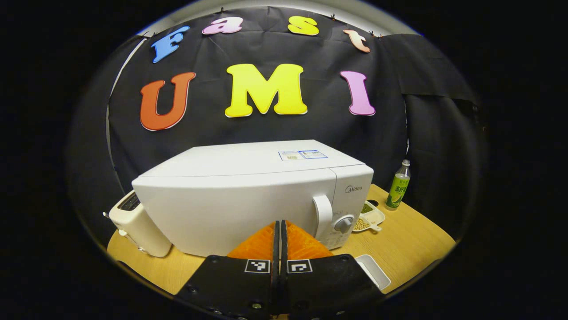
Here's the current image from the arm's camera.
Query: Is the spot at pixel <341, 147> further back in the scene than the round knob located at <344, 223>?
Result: yes
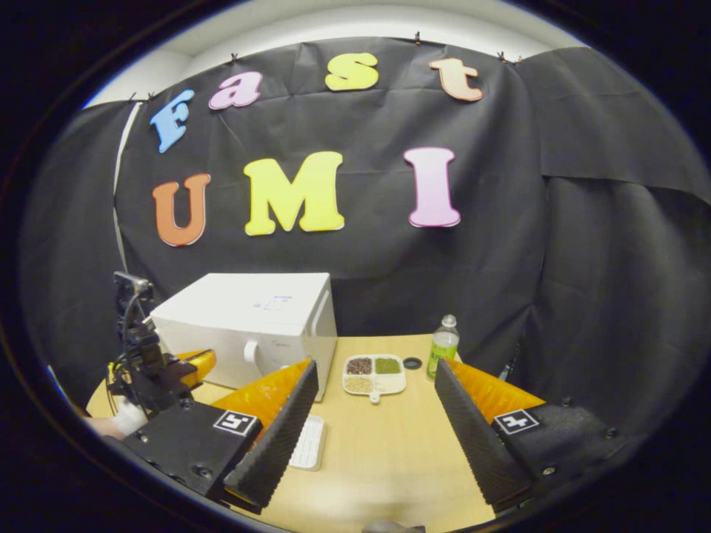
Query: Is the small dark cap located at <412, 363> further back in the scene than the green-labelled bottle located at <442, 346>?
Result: yes
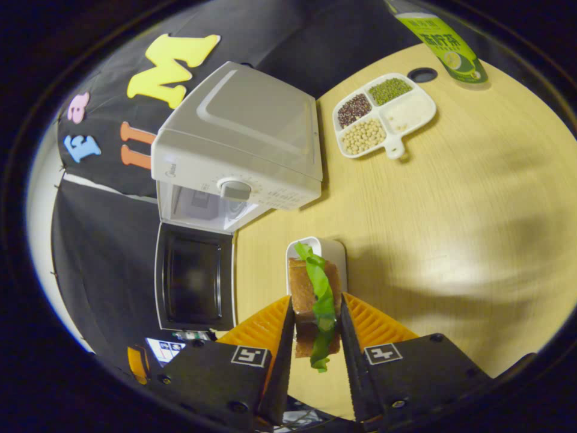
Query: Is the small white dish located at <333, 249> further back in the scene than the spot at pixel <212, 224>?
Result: no
